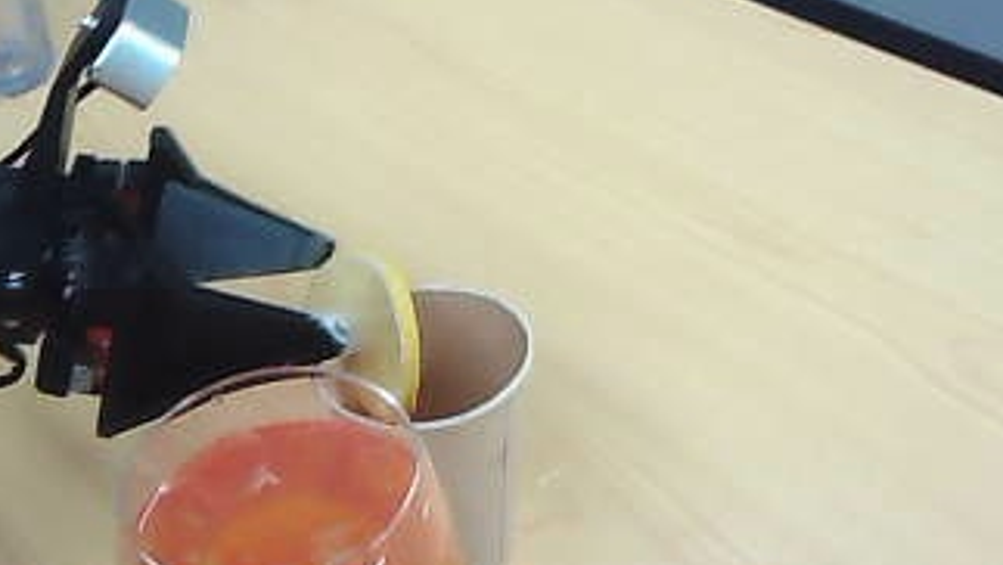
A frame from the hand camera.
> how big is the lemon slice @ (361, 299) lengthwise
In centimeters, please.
5.8 centimeters
